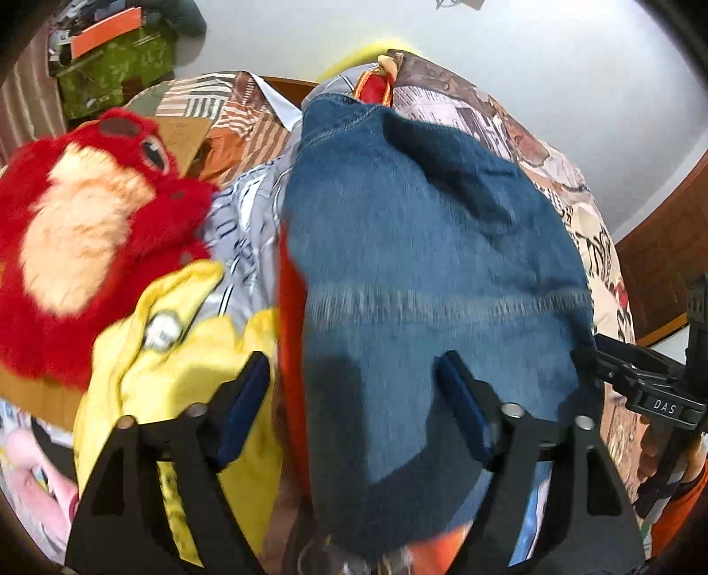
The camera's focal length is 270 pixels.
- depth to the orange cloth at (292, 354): 13.6 cm.
